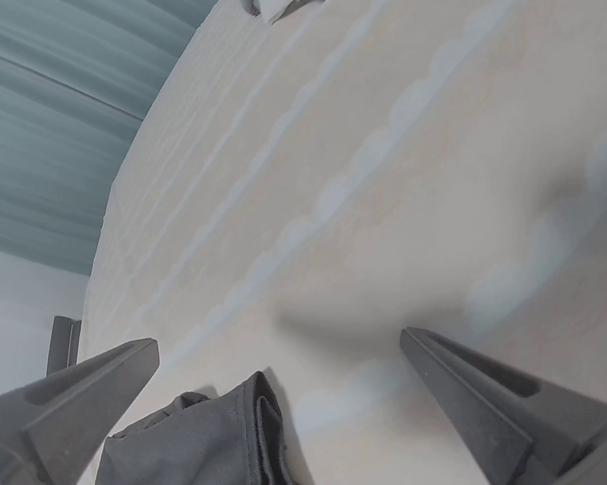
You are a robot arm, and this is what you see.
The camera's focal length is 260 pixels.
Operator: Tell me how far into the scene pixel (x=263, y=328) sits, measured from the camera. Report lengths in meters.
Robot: I'd estimate 0.138 meters.
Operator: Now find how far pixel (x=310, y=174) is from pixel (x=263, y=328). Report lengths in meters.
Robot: About 0.086 meters apart.
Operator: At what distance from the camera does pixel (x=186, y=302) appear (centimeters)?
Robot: I'd estimate 20.5 centimeters.
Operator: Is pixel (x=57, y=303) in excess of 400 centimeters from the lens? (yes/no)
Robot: No
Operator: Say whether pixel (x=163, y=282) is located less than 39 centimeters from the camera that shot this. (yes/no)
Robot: Yes
